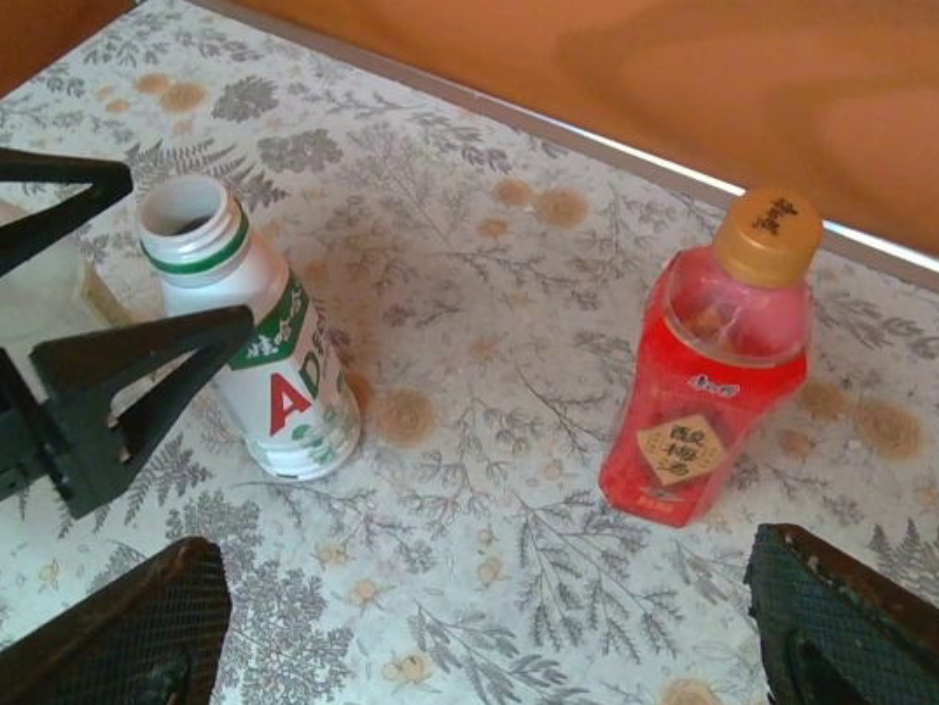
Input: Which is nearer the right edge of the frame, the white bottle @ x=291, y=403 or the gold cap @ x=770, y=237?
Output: the gold cap
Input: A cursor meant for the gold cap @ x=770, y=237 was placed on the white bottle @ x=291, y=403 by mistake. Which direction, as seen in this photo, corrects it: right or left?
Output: right
